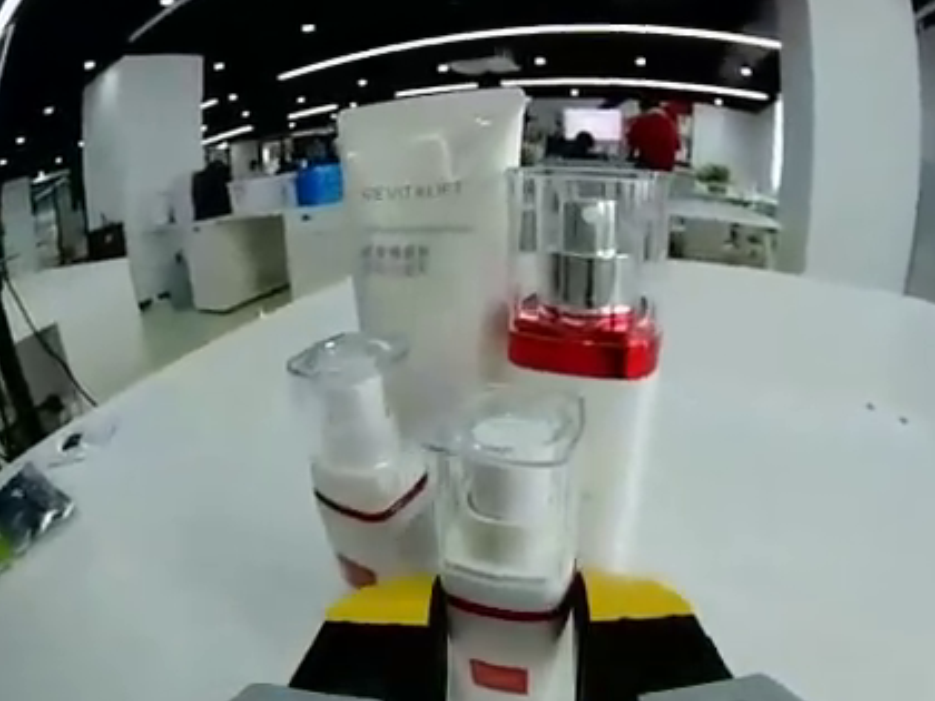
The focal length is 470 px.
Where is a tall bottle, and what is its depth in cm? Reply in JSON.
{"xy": [588, 225], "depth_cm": 10.8}
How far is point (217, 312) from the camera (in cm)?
311.3
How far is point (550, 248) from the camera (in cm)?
11.3
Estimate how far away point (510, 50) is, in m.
4.58
